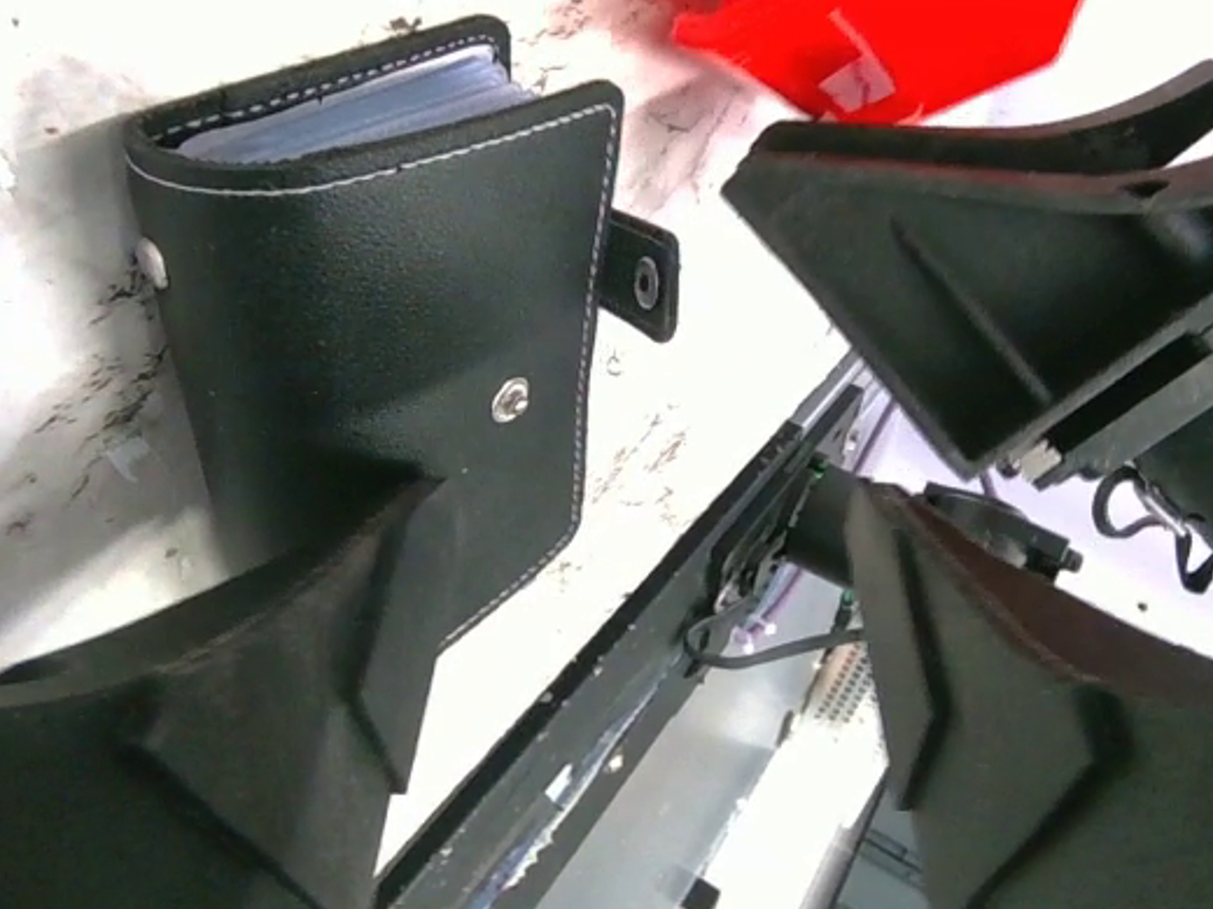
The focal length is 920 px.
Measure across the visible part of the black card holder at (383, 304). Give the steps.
Actual span ≈ 8.8 cm
Edge pixels: (188, 405), (678, 268)
Span in pixels = √((678 - 188)² + (405 - 268)²) = 509 px
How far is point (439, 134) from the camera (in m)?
0.123
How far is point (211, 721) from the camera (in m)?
0.075
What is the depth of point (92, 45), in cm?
10.5
